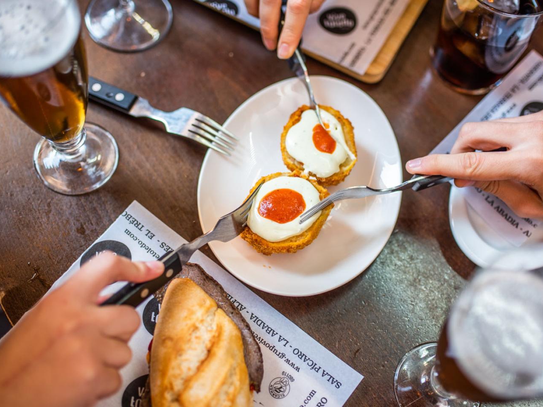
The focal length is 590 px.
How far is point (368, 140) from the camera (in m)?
0.552
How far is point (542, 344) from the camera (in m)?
0.351
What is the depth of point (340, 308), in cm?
50.8
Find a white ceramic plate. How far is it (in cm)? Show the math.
Pixel: (345, 219)
Edges: (288, 295), (321, 76)
Size in pixels = √((321 − 288)² + (295 − 76)²) = 221 px
Physical size ≈ 20.0 cm
Depth = focal length × physical size / size in pixels = 590 × 20.0 / 221 = 53.4 cm
